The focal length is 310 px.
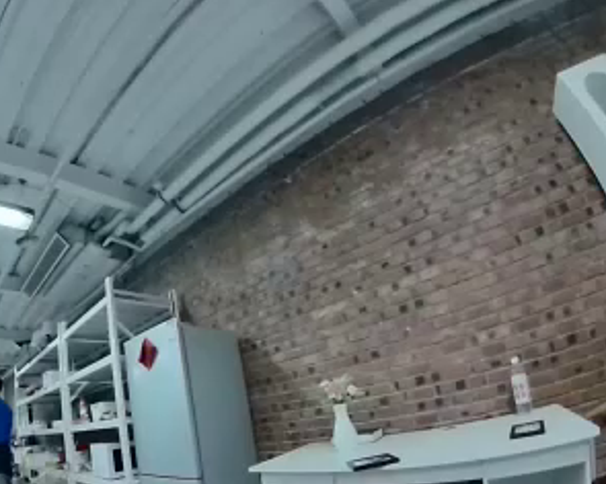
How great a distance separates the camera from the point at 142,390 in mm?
1426

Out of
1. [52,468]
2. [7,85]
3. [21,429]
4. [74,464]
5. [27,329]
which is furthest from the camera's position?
[27,329]

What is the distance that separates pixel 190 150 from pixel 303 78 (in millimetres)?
1064

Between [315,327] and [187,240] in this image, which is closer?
[315,327]

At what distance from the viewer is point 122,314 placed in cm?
193.9

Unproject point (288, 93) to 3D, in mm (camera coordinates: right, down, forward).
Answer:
(-38, -837, 1827)

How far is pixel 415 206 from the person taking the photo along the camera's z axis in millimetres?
1769

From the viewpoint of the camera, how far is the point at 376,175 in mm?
1920

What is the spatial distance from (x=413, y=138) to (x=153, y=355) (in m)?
1.90

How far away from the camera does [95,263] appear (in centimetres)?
253.6

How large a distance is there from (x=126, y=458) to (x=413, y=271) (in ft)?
6.27

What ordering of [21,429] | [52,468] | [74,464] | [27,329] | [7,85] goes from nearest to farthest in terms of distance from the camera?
[7,85] < [74,464] < [52,468] < [21,429] < [27,329]

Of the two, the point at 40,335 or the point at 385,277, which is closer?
the point at 385,277

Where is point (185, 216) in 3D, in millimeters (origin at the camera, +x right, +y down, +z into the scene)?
(-887, -233, 2369)

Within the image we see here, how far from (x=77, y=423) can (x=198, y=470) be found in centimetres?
138.6

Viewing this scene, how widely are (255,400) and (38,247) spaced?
2.68 m

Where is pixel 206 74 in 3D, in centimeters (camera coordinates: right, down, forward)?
(-52.4, -109.8, 193.8)

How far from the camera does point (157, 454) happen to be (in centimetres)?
124.7

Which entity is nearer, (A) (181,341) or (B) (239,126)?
(A) (181,341)

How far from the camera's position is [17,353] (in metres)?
3.12

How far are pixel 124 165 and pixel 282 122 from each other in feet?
4.10

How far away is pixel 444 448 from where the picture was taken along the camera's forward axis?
96.2 centimetres

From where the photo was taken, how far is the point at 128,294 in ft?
6.26
